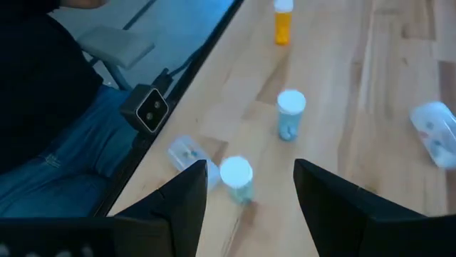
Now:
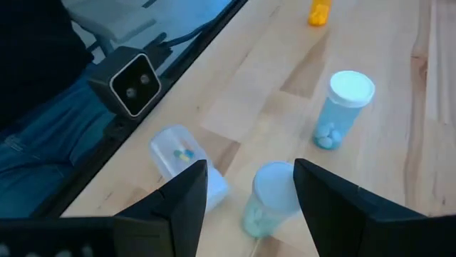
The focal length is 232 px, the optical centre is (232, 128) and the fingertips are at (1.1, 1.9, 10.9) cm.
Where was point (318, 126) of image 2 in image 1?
[280, 125]
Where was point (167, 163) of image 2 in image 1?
[180, 161]
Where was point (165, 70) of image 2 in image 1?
[169, 94]
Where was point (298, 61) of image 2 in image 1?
[268, 75]
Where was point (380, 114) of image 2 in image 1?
[325, 111]
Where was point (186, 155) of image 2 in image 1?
[192, 155]
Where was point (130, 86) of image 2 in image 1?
[148, 111]
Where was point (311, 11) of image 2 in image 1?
[276, 32]
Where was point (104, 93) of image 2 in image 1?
[132, 119]
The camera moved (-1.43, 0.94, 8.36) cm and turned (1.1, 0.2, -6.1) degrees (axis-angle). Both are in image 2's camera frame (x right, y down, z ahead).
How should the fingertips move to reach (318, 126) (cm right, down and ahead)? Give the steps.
Same point in image 1: (280, 125)
Lens distortion: small
Corrected for the turn = (280, 125) rotated by (-1.1, -0.2, 6.1) degrees = (279, 135)
Parallax in x = 279 - 318 = -39 px
Pixels from centre = 279 - 232 = 47 px
Depth = (focal length × move right - pixels from centre × move ahead) / parallax = (232 × (-1.43) - 47 × 8.36) / (-39) = (-331.76 - 392.92) / (-39) = -724.68 / (-39) = 18.6 cm
Right of the camera = (x - centre x) × depth / focal length = (318 - 232) × 18.6 / 232 = 6.9 cm
Down from the camera = (y - centre y) × depth / focal length = (126 - 128) × 18.6 / 232 = -0.2 cm
Offset = (right, down, depth) - fingertips = (6.9, -0.2, 18.6) - (1.1, 1.9, 10.9) = (5.8, -2.1, 7.7) cm
Would the fingertips close on that exact spot? no
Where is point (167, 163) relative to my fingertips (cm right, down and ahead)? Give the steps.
Same point in image 1: (180, 161)
Lens distortion: small
Corrected for the turn = (180, 161) rotated by (-1.1, -0.2, 6.1) degrees = (176, 160)
Parallax in x = 176 - 167 = 9 px, too small to triangulate
Depth ≈ 16.4 cm
Right of the camera = (x - centre x) × depth / focal length = (167 - 232) × 16.4 / 232 = -4.6 cm
Down from the camera = (y - centre y) × depth / focal length = (163 - 128) × 16.4 / 232 = 2.5 cm
Offset = (right, down, depth) - fingertips = (-4.6, 2.5, 16.4) - (1.1, 1.9, 10.9) = (-5.7, 0.6, 5.5) cm
Would the fingertips close on that exact spot? no
